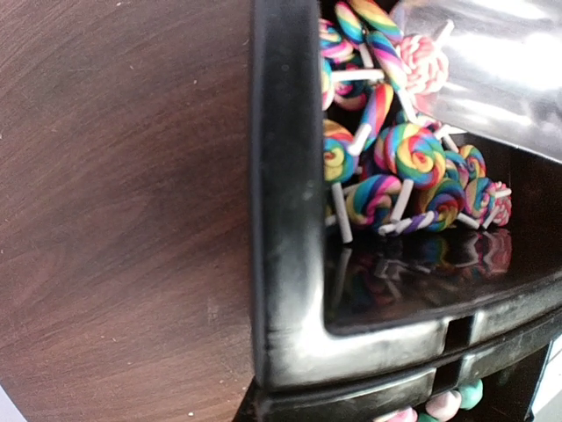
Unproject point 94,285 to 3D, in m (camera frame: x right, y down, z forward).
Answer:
(-0.128, 0.043, 0.163)

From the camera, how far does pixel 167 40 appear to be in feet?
0.49

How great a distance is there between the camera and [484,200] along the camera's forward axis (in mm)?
123

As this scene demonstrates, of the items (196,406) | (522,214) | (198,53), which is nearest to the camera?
(522,214)

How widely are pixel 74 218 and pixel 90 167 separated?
0.115 feet

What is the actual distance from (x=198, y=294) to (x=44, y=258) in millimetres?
118

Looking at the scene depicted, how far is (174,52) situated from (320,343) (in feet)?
0.59

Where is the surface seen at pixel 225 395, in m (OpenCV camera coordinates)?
(-0.045, 0.124, 0.181)

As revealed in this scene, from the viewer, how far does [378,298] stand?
56mm

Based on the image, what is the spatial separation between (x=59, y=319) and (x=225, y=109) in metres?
0.19

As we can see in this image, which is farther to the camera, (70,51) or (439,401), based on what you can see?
(70,51)

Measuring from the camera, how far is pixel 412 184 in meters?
0.11

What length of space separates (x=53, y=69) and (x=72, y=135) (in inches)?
2.23

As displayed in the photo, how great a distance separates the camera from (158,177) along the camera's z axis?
0.16 meters

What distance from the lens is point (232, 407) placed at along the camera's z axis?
183mm

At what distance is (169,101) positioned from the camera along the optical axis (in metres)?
0.16

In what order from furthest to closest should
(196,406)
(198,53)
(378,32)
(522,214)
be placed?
(196,406) > (198,53) > (522,214) > (378,32)

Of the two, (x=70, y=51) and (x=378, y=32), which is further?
(x=70, y=51)

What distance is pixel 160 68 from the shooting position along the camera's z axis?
153 mm

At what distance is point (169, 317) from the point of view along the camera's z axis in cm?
17.1

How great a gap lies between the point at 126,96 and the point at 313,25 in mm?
158

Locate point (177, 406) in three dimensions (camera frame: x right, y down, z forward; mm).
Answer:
(-82, 138, 179)

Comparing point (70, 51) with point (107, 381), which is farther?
point (107, 381)
